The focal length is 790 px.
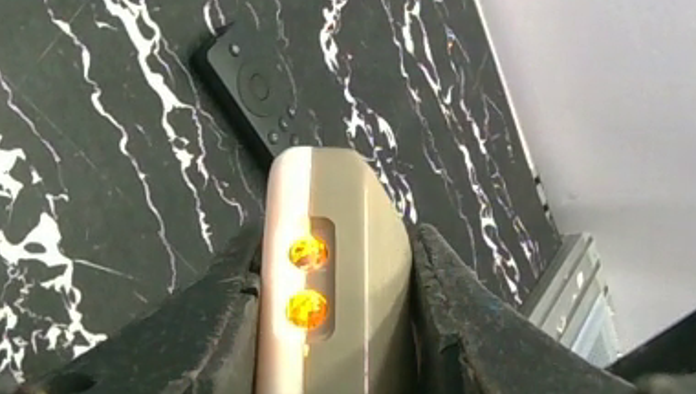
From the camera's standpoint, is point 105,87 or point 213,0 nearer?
point 105,87

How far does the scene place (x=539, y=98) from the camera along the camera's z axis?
2.586 feet

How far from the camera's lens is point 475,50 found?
690 mm

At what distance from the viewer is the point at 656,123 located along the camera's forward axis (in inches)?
29.10

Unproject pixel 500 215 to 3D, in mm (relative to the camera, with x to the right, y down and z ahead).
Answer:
(130, 15, 676)

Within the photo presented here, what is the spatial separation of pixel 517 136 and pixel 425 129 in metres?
0.173

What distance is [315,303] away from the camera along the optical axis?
0.105 metres

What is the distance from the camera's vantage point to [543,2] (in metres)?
0.747

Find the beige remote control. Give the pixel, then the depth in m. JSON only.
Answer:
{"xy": [332, 308], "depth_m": 0.106}

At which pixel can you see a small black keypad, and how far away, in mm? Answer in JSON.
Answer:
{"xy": [255, 87], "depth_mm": 422}

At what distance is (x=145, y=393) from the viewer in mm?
74

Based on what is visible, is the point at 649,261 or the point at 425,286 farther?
the point at 649,261

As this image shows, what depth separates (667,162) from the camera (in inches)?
29.51

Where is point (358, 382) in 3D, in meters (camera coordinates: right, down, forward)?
(0.001, 0.023, 0.102)

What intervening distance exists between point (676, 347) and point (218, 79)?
26.8cm

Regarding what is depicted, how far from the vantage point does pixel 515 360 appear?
0.084 meters

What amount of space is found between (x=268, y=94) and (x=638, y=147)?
1.519ft

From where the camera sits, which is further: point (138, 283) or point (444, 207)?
point (444, 207)

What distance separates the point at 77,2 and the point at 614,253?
2.066ft
